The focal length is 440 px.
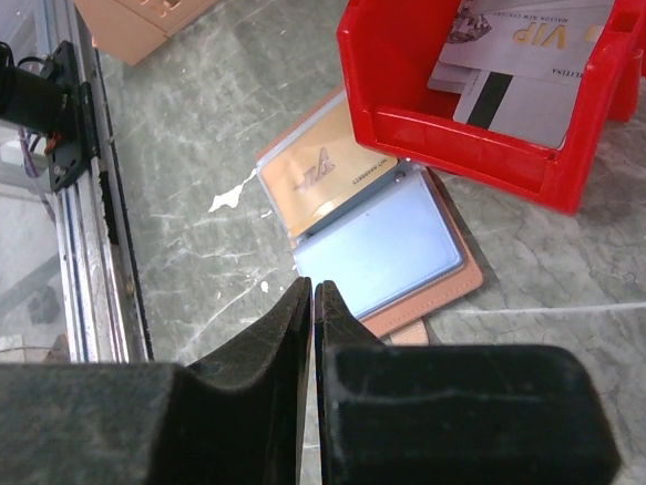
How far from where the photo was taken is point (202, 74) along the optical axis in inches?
15.35

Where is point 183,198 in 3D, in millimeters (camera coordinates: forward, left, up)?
(378, 121, 38)

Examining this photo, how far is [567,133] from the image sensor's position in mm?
158

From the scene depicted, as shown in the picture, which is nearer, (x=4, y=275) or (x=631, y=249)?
(x=631, y=249)

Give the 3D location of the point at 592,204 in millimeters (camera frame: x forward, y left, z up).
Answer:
(202, -127, 18)

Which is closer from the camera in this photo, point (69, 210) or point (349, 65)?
point (349, 65)

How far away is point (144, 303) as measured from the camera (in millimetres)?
388

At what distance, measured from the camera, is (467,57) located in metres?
0.24

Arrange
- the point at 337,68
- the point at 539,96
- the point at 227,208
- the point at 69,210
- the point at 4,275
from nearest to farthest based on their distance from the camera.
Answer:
1. the point at 539,96
2. the point at 337,68
3. the point at 227,208
4. the point at 69,210
5. the point at 4,275

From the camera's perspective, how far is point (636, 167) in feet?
0.64

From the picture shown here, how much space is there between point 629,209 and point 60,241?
1.722ft

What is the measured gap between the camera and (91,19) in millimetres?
390

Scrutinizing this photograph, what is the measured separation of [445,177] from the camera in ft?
0.80

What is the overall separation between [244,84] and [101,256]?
0.23m

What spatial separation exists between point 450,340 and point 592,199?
0.10 metres

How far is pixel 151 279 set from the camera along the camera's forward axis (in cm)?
38.7

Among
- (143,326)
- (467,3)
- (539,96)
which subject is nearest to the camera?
(539,96)

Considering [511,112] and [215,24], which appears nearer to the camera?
[511,112]

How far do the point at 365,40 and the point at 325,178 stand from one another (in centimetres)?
9.0

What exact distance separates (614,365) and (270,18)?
333mm

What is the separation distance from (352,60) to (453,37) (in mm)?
80

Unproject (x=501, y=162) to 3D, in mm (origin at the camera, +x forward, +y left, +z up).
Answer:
(186, -77, 35)

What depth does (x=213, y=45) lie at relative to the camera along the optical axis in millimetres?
387
